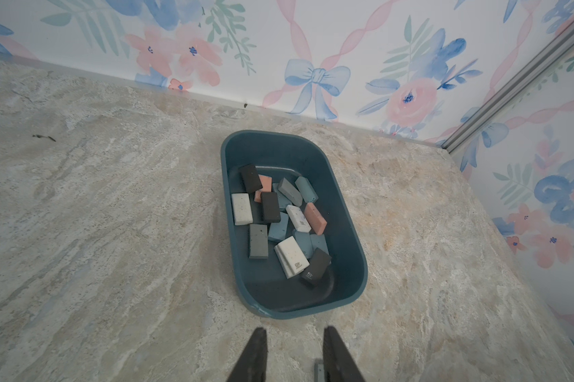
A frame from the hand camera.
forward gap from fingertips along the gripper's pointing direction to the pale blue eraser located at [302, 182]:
0.295 meters.
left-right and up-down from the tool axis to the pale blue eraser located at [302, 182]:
0.010 meters to the right, 0.051 meters down.
